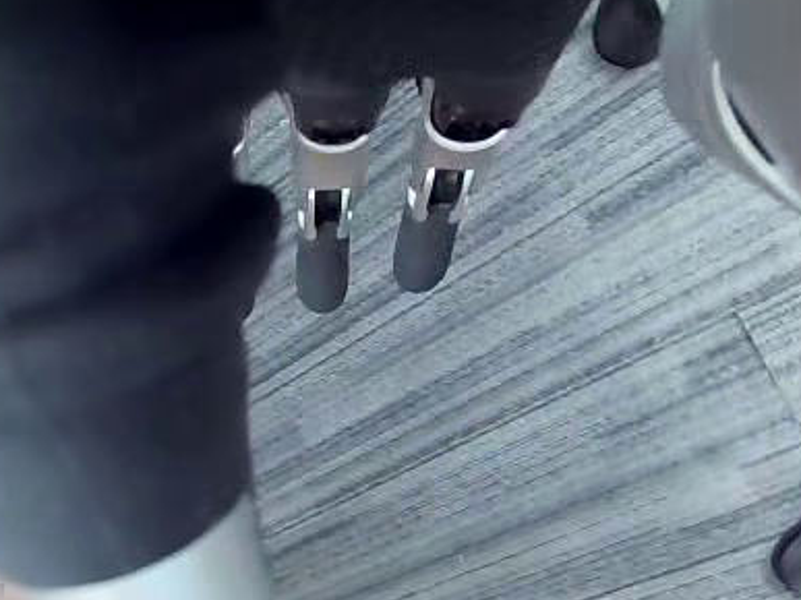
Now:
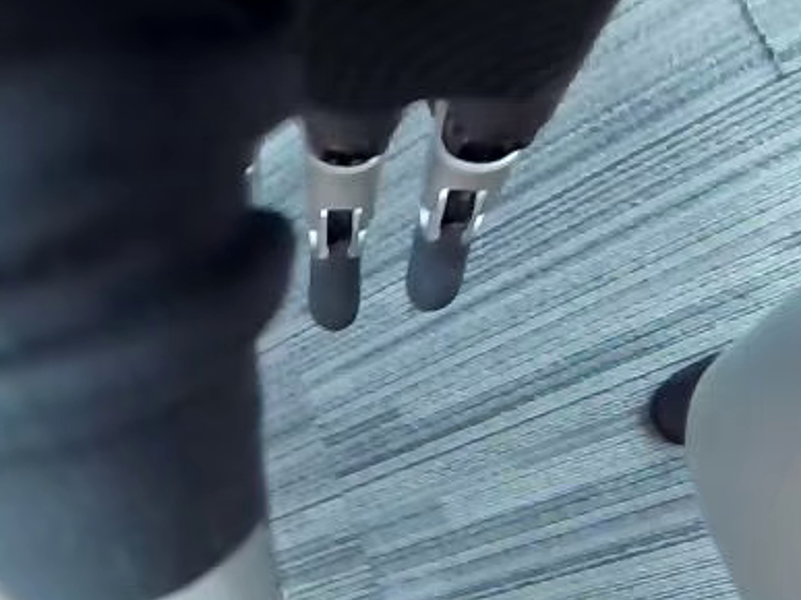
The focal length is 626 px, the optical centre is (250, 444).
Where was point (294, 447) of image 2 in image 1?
hidden
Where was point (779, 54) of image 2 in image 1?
out of view
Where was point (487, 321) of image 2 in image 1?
hidden
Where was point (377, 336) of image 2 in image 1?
hidden
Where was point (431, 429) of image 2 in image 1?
[279, 358]
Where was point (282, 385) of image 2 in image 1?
hidden
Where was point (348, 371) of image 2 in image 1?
hidden
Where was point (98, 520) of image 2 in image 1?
on the gripper
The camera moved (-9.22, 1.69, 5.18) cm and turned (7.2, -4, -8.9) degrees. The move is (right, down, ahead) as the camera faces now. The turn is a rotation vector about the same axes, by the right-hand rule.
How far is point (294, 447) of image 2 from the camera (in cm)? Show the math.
In image 1: hidden, so can't triangulate
Estimated depth ≈ 68.4 cm
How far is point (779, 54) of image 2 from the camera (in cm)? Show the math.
In image 1: out of view, so can't triangulate
Estimated depth ≈ 47.5 cm
